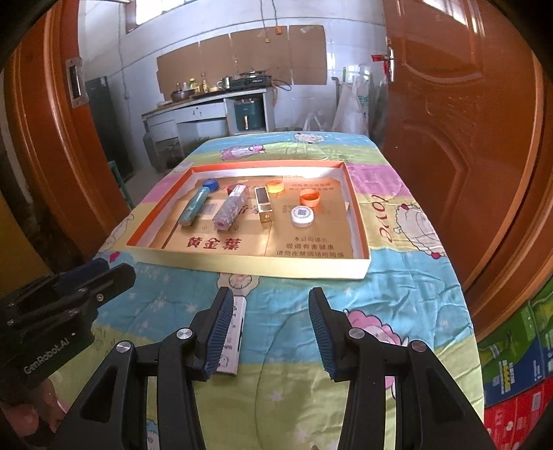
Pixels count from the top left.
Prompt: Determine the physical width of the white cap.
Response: 1.2 inches

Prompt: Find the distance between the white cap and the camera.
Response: 10.7 inches

